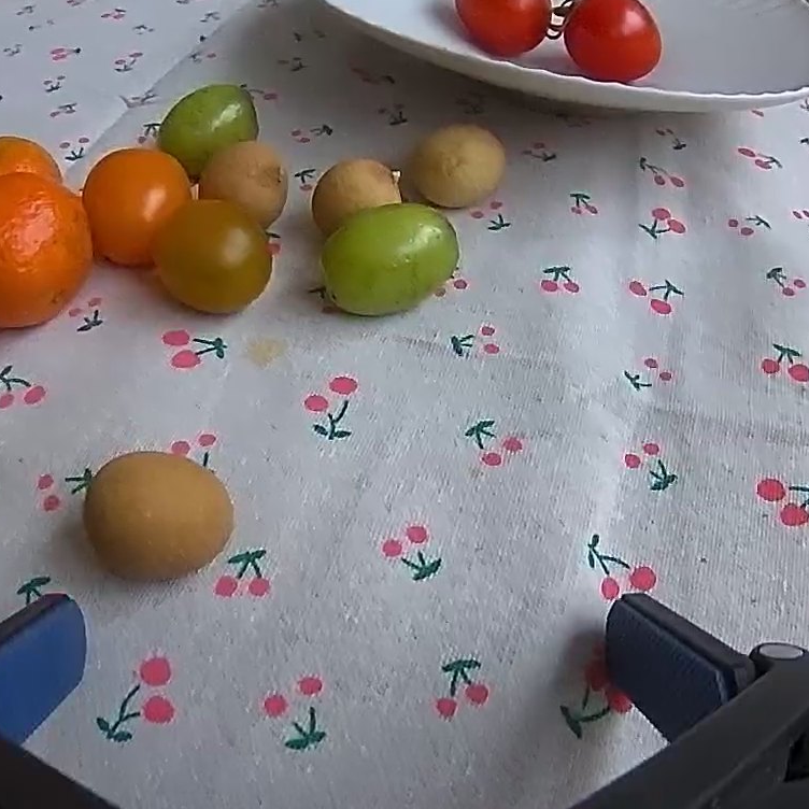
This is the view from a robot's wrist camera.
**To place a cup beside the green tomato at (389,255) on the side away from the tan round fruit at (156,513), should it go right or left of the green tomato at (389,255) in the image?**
right

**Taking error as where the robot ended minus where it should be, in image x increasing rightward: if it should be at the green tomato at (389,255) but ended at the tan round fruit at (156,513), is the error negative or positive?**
negative

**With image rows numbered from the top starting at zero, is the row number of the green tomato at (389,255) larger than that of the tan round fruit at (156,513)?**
no

